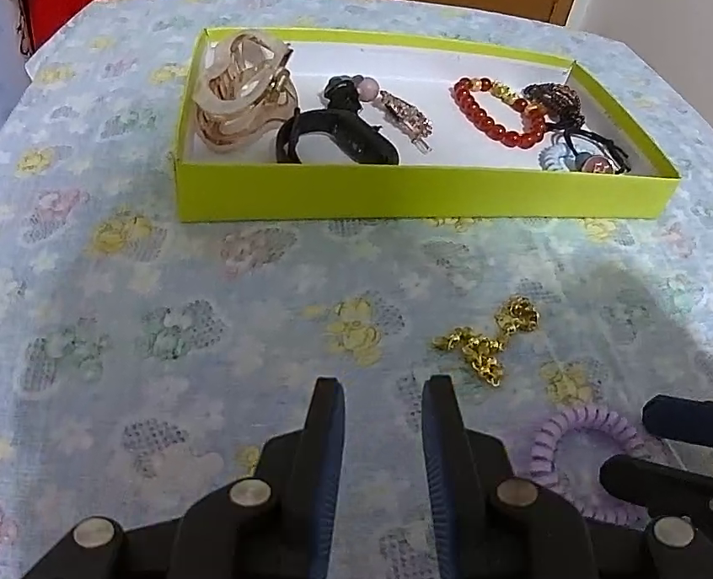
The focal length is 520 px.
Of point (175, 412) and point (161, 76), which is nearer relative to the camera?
point (175, 412)

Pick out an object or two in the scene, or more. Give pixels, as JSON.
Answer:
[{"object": "hair tie", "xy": [565, 442]}]

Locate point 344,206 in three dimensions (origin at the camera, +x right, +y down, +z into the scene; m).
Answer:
(-0.006, -0.038, 0.233)

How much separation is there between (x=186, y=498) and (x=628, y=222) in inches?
10.67

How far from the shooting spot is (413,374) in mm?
193

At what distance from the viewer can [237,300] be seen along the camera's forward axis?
20.3cm

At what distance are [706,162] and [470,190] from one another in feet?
0.89

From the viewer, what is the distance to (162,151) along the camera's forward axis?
0.26 meters

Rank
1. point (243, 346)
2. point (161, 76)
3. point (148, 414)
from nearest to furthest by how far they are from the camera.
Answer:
point (148, 414) → point (243, 346) → point (161, 76)

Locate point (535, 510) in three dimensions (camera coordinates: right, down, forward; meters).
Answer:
(0.028, 0.036, 0.074)

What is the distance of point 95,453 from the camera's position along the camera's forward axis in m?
0.15

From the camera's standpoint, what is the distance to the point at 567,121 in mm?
321

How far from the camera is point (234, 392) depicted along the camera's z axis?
17.7cm

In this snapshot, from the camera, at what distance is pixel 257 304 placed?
0.666 ft

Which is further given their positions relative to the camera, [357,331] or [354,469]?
[357,331]

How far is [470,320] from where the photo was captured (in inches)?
8.37

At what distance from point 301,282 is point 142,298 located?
6.6 centimetres

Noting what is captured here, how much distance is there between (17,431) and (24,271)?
77 millimetres
